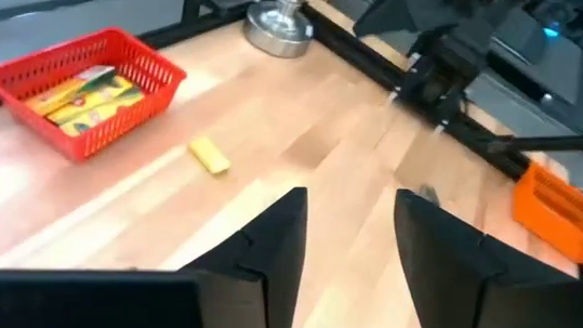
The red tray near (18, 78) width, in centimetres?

15.2 centimetres

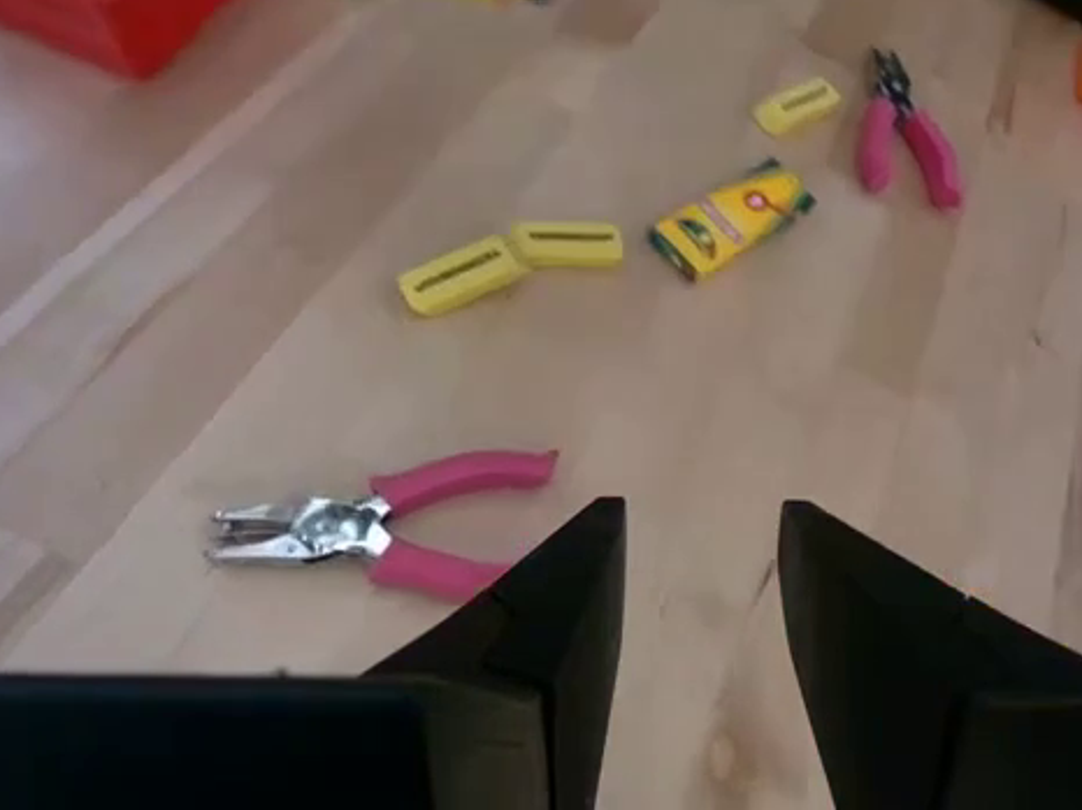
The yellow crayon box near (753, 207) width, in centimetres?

3.6 centimetres

